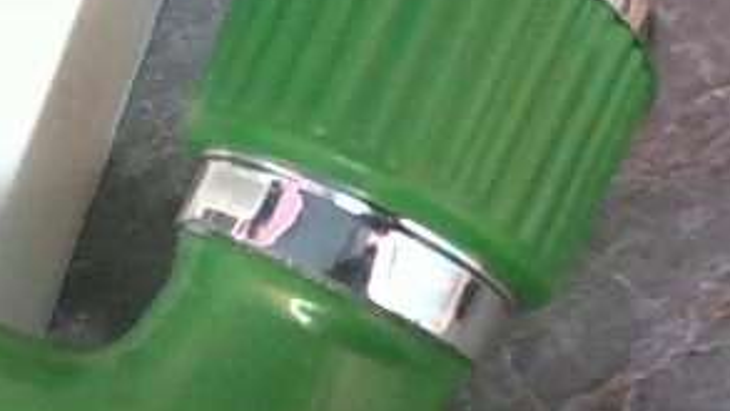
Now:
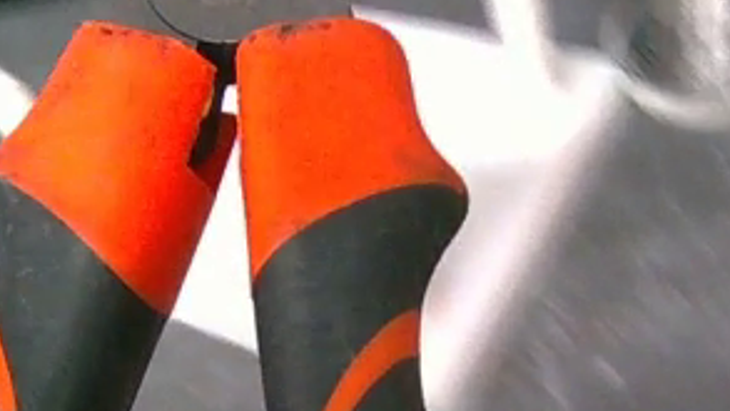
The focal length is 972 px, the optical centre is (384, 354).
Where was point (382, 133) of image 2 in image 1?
moved
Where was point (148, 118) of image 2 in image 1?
out of view
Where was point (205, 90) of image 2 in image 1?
moved
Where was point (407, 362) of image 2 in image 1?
moved
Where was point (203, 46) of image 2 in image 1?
moved
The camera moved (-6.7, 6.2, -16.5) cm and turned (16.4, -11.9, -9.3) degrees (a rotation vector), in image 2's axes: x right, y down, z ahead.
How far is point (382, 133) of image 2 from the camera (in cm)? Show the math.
Same point in image 1: it moved, so can't triangulate
Depth: about 7.6 cm
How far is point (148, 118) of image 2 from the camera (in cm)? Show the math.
Same point in image 1: out of view, so can't triangulate
Depth: about 7.9 cm
